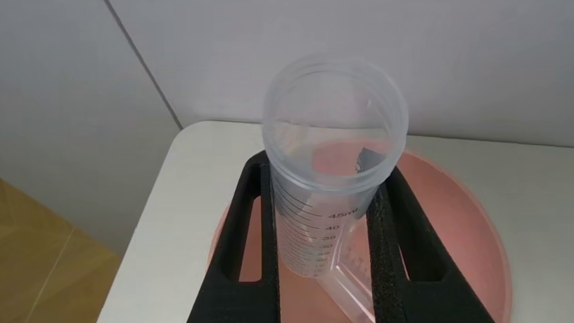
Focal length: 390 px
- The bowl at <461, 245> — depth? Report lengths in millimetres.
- roughly 211 mm
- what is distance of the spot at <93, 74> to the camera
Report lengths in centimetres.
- roughly 33.0 cm
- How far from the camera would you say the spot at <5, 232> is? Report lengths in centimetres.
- roughly 122.7 cm
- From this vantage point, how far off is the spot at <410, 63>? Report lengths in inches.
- roughly 10.2 in
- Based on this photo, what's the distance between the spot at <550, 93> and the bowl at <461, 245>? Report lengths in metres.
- roughly 0.130 m
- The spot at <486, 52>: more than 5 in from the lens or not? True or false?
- true
